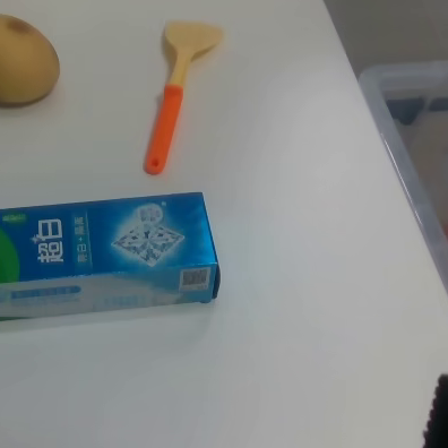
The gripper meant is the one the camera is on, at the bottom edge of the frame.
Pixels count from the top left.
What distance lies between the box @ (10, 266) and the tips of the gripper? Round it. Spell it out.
Twenty-nine centimetres.
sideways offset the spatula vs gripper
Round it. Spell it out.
Right: four centimetres.
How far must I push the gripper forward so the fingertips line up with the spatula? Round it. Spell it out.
Forty-four centimetres.
